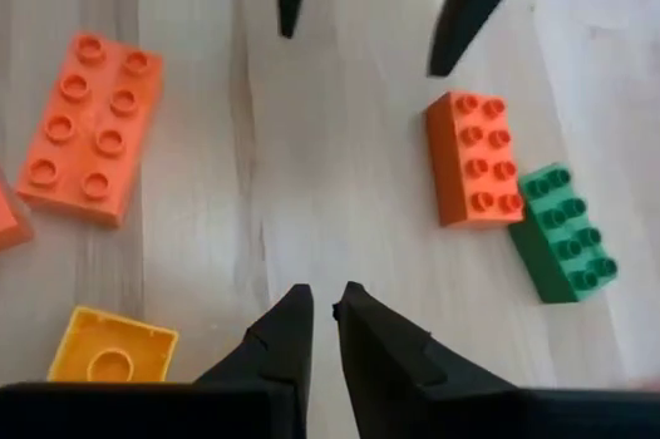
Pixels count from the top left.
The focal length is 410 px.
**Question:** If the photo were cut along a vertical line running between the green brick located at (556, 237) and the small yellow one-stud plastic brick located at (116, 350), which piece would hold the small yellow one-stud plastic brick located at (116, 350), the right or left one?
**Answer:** Left.

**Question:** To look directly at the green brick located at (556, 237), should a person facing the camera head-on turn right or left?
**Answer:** Left.

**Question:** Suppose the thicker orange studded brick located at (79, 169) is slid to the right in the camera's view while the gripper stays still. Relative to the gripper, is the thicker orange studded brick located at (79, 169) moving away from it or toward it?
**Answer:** Toward it.

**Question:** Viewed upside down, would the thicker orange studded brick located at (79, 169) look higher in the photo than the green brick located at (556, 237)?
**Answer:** No.

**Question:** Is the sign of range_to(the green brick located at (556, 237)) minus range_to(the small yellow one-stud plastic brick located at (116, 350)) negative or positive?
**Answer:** Positive.

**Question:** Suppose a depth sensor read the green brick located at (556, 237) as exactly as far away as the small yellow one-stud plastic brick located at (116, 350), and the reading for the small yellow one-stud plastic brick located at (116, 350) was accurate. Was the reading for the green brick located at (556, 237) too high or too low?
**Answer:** Too low.

